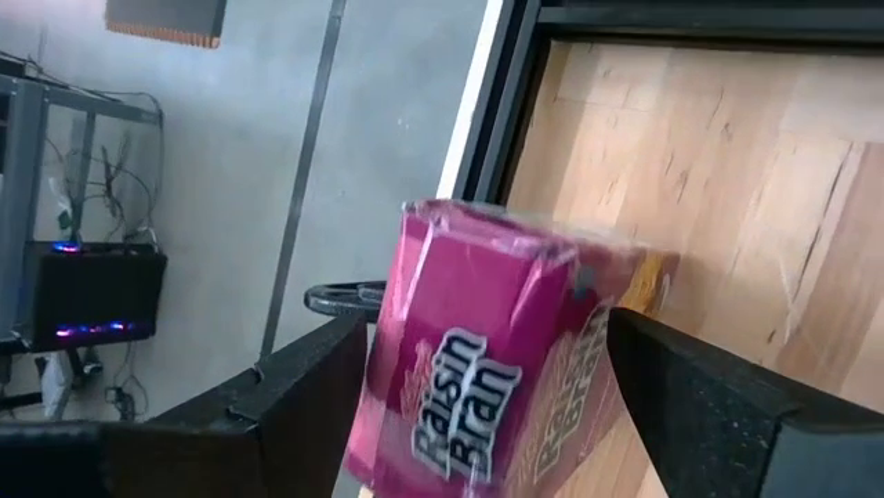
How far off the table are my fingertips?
0.10 m
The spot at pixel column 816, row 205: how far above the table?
0.00 m
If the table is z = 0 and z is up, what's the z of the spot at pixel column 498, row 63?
0.02 m
